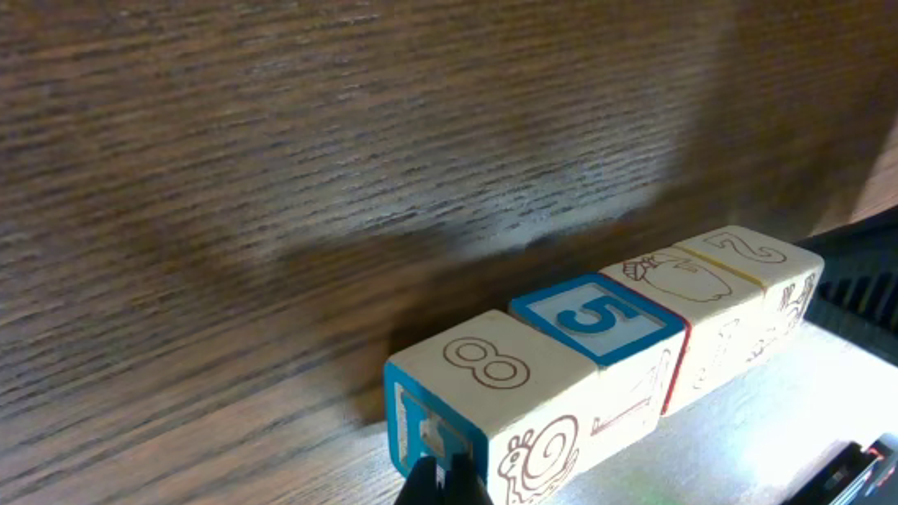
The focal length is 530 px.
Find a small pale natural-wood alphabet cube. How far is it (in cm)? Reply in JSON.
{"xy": [717, 301], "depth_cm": 12.5}
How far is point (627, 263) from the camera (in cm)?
13.9
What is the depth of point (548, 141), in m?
0.11
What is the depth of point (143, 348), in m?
0.08
